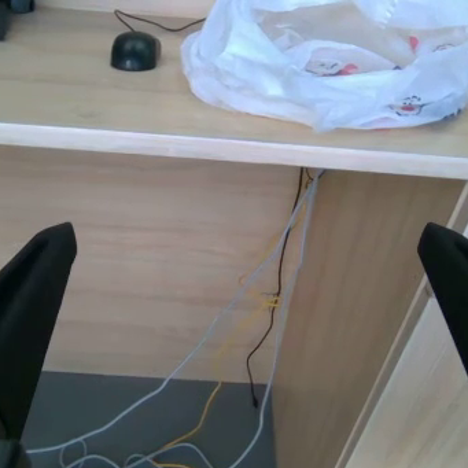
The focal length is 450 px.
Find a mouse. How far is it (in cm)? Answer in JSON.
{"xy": [137, 45], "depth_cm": 49.7}
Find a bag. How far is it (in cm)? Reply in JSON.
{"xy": [330, 63], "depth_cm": 50.1}
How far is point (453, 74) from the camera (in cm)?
40.8
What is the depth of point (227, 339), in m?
1.17
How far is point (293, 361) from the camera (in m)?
1.01
